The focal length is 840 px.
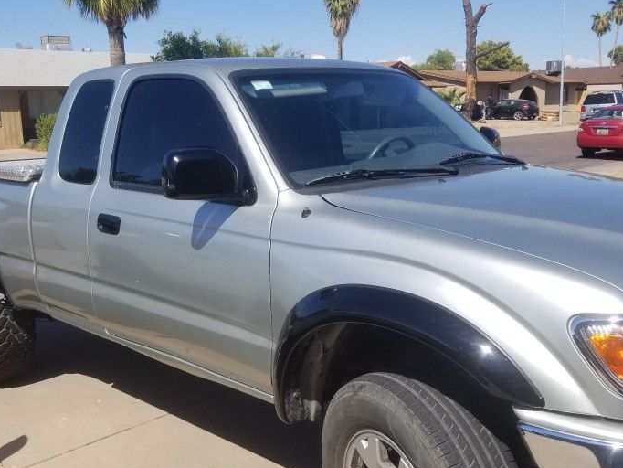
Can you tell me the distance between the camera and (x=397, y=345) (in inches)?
120

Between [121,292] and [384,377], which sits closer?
[384,377]

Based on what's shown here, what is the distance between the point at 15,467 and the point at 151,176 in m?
1.67

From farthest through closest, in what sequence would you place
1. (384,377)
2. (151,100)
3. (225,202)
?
1. (151,100)
2. (225,202)
3. (384,377)

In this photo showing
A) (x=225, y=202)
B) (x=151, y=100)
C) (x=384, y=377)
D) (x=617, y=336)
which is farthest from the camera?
(x=151, y=100)

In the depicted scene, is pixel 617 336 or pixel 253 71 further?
pixel 253 71

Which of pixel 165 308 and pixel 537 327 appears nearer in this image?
pixel 537 327

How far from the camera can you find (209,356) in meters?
3.65

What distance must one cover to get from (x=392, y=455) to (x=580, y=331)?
0.85 meters

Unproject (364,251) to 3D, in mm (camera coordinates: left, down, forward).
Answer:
(-182, 62, 2912)

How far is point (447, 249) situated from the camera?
2.70m

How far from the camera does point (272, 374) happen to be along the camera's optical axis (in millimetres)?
3276

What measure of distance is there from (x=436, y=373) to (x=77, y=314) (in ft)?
7.75

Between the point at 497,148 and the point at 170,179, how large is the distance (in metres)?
2.09

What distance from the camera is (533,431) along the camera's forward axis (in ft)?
7.92

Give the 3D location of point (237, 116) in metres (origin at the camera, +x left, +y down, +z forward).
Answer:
(0.31, -0.50, 3.58)

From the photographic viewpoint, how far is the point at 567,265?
2.49m

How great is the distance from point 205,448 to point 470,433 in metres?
2.18

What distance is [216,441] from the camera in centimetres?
450

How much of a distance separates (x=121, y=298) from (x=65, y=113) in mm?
1246

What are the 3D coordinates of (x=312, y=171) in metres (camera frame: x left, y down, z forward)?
(-0.01, -0.26, 3.50)

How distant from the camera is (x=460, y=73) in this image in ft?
211

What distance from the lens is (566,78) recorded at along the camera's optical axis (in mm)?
69050
